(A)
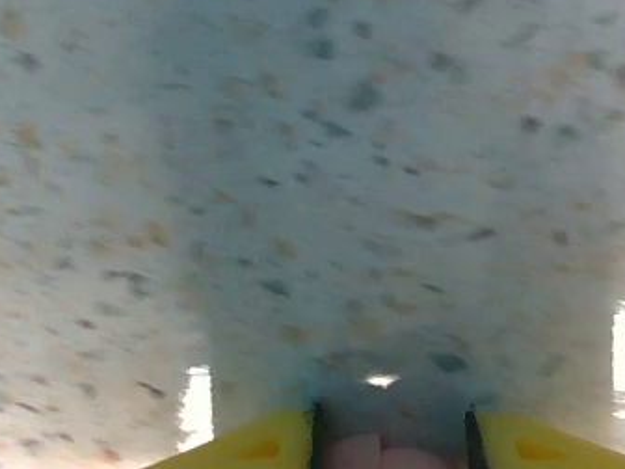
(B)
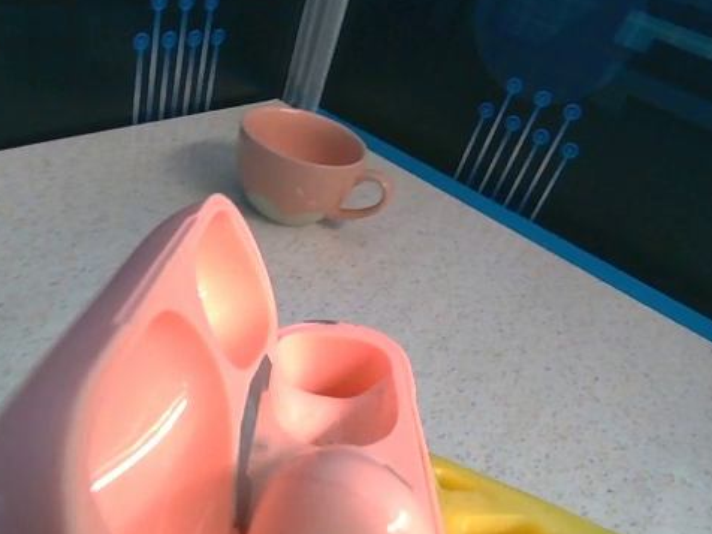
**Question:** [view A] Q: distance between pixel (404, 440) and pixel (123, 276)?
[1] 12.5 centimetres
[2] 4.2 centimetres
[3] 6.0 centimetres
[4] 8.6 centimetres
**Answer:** 2

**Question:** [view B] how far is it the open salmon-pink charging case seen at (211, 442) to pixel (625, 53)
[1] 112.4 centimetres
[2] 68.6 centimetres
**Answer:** 2

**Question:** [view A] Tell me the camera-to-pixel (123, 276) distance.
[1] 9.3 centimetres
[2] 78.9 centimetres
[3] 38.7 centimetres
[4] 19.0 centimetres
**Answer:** 1

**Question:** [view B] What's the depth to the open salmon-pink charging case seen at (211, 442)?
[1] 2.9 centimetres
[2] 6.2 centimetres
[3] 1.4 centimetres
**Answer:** 2

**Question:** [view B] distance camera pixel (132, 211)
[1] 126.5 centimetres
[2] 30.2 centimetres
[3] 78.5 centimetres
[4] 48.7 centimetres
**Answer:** 4

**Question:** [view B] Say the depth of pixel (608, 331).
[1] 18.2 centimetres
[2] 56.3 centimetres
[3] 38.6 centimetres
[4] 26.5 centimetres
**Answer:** 2

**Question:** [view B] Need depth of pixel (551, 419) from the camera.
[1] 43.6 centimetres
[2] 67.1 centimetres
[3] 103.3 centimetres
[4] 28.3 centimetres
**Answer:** 1

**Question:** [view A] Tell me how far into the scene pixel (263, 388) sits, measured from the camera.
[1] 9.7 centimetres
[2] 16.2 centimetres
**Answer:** 1

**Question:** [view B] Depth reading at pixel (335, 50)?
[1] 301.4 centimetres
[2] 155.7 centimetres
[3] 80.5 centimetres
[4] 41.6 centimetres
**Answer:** 3

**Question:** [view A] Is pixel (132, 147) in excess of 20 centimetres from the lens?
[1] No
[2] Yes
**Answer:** 1

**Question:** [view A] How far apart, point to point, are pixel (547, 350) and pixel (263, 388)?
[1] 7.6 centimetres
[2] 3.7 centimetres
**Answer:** 2

